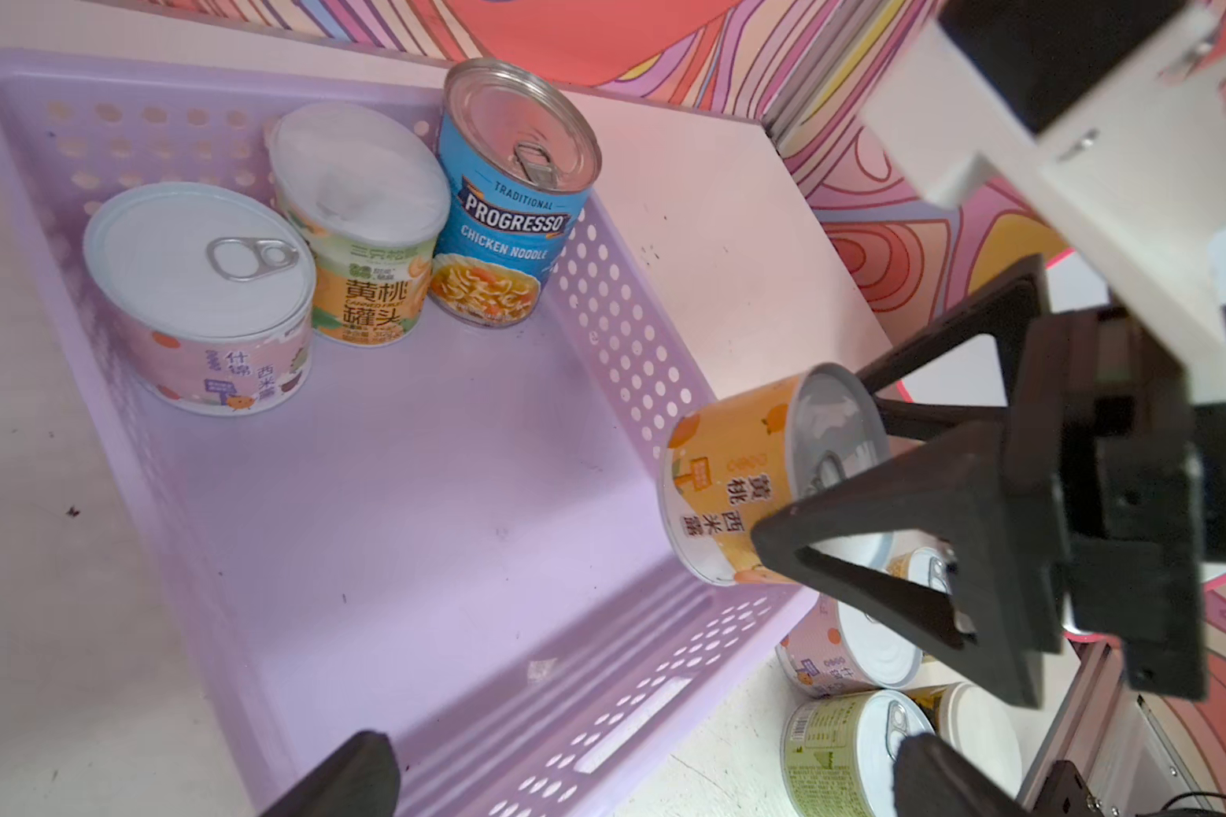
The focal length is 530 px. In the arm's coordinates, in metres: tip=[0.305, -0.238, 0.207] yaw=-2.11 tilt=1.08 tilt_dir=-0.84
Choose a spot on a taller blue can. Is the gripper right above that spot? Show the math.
Taller blue can: at (517, 149)
Where the gripper would land: (438, 783)
Error right in the image ≈ -0.031 m, ignoring height (the point only appears right of the landing spot because of the viewpoint)
Error up in the image ≈ 0.264 m
Image right, in the arm's axes = (cos(yaw), sin(yaw)) = (cos(-2.11), sin(-2.11)) = (-0.513, -0.858)
Image up, in the arm's axes = (-sin(yaw), cos(yaw)) = (0.858, -0.513)
Move = error right · image right + error up · image up = -0.031 · (-0.513, -0.858) + 0.264 · (0.858, -0.513) = (0.242, -0.109) m
New position = tip + move = (0.305, -0.238) + (0.242, -0.109) = (0.547, -0.347) m
Distance to move = √(0.242² + (-0.109)²) = 0.265 m
Lined up (within 0.02 m)? 0.265 ≥ 0.02, so no
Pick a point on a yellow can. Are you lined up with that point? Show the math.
Yellow can: at (795, 434)
Where the gripper would land: (438, 783)
Error right in the image ≈ 0.064 m
Error up in the image ≈ 0.092 m
Image right, in the arm's axes = (cos(yaw), sin(yaw)) = (cos(-2.11), sin(-2.11)) = (-0.513, -0.858)
Image up, in the arm's axes = (-sin(yaw), cos(yaw)) = (0.858, -0.513)
Move = error right · image right + error up · image up = 0.064 · (-0.513, -0.858) + 0.092 · (0.858, -0.513) = (0.046, -0.102) m
New position = tip + move = (0.305, -0.238) + (0.046, -0.102) = (0.351, -0.340) m
Distance to move = √(0.046² + (-0.102)²) = 0.112 m
Lined up (within 0.02 m)? 0.112 ≥ 0.02, so no
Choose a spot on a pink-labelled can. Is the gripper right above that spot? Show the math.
Pink-labelled can: at (202, 267)
Where the gripper would land: (438, 783)
Error right in the image ≈ -0.137 m
Error up in the image ≈ 0.171 m
Image right, in the arm's axes = (cos(yaw), sin(yaw)) = (cos(-2.11), sin(-2.11)) = (-0.513, -0.858)
Image up, in the arm's axes = (-sin(yaw), cos(yaw)) = (0.858, -0.513)
Move = error right · image right + error up · image up = -0.137 · (-0.513, -0.858) + 0.171 · (0.858, -0.513) = (0.217, 0.030) m
New position = tip + move = (0.305, -0.238) + (0.217, 0.030) = (0.522, -0.208) m
Distance to move = √(0.217² + 0.030²) = 0.219 m
Lined up (within 0.02 m)? 0.219 ≥ 0.02, so no
